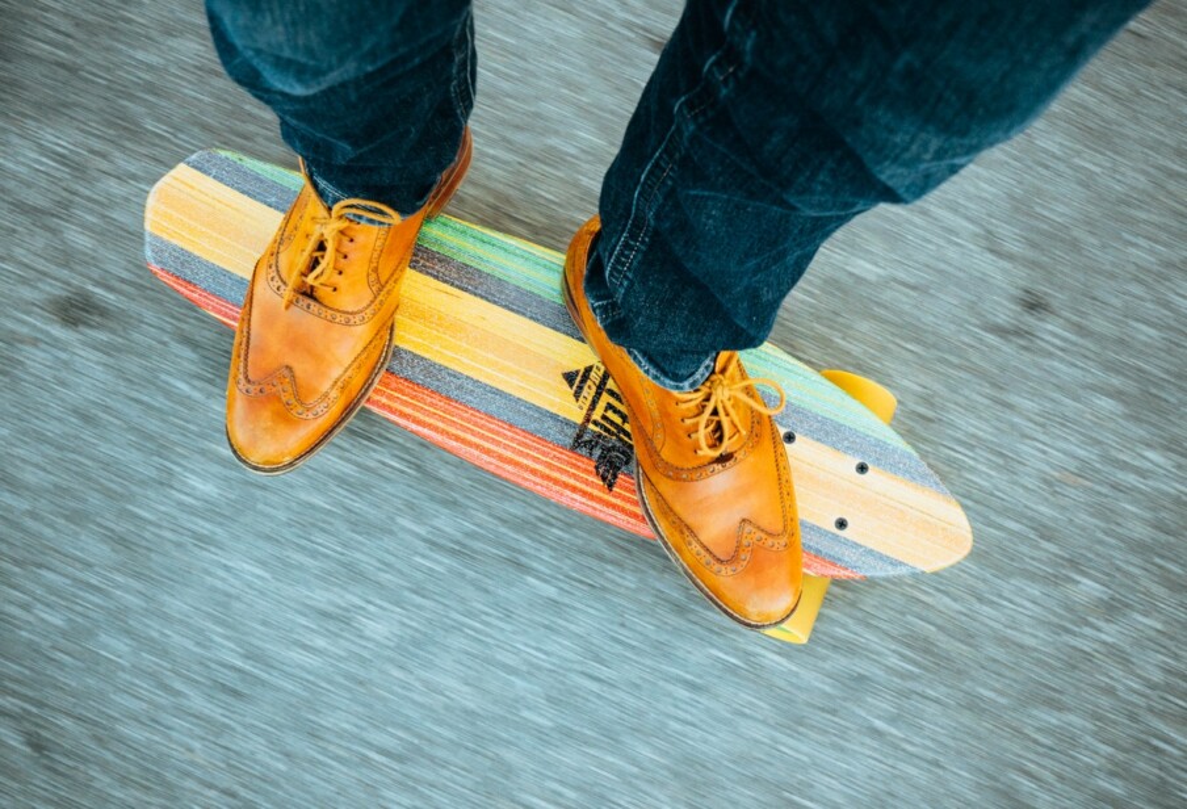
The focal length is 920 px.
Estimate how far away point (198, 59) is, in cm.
75.2
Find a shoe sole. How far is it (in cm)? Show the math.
Position in the image: (647, 504)
Edge pixels: (566, 258), (747, 628)
Size in the image = √((747 - 566)² + (628 - 258)²) = 412 px
Physical size ≈ 29.5 cm
Distance from the camera = focal length × physical size / size in the image = 920 × 29.5 / 412 = 65.9 cm
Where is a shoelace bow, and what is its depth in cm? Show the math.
Position in the image: (328, 244)
Edge pixels: (284, 306), (370, 201)
Size in the image = √((370 - 284)² + (306 - 201)²) = 136 px
Physical size ≈ 8.8 cm
Distance from the camera = focal length × physical size / size in the image = 920 × 8.8 / 136 = 59.5 cm
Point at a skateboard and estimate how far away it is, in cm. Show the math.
Position in the image: (558, 388)
Edge pixels: (151, 204), (965, 552)
Size in the image = √((965 - 151)² + (552 - 204)²) = 885 px
Physical size ≈ 65.0 cm
Distance from the camera = focal length × physical size / size in the image = 920 × 65.0 / 885 = 67.6 cm
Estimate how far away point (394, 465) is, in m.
0.691
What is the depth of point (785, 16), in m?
0.377
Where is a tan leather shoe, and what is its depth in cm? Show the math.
Position in the image: (707, 473)
Edge pixels: (577, 233), (785, 619)
Size in the image = √((785 - 577)² + (619 - 233)²) = 438 px
Physical size ≈ 29.6 cm
Distance from the camera = focal length × physical size / size in the image = 920 × 29.6 / 438 = 62.2 cm
